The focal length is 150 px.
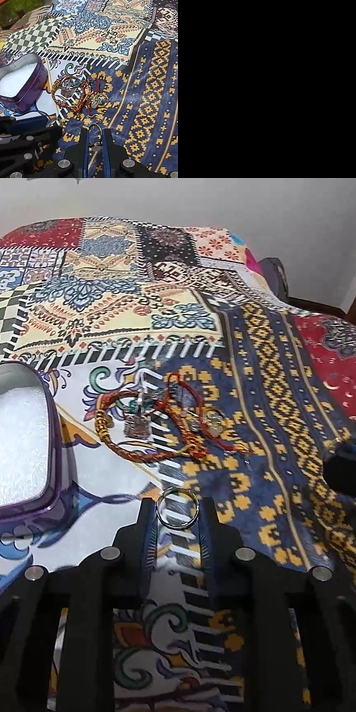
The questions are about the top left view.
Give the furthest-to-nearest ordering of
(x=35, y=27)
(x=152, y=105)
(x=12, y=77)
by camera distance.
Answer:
(x=35, y=27) > (x=12, y=77) > (x=152, y=105)

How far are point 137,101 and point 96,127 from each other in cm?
6.5

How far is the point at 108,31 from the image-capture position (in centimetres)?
26.2

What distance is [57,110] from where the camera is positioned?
0.20m

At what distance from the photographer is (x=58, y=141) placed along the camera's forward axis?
17.2 centimetres

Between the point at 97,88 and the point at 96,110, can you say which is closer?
the point at 96,110

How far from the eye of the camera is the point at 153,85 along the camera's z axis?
7.59 inches

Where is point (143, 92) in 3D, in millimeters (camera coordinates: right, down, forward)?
(72, 4, 195)

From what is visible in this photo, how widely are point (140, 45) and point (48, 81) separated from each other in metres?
0.16

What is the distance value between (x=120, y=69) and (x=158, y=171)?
0.14 meters

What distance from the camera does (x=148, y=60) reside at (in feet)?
0.68

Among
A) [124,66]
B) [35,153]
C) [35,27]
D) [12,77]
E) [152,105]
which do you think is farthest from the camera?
[35,27]

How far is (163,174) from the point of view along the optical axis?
0.07 metres

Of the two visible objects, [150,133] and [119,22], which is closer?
[150,133]

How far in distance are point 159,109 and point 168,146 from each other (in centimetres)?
5.3

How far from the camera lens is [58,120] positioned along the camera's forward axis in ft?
0.64

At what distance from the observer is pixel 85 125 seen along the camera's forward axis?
7.10 inches

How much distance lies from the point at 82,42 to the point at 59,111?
0.422 ft

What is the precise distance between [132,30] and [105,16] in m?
0.13

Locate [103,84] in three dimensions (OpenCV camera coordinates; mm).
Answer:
(20, -7, 217)

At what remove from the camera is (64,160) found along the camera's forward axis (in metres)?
0.08

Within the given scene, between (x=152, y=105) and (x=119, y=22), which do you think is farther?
(x=119, y=22)

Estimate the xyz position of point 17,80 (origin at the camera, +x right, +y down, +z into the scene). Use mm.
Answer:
(-115, -15, 230)
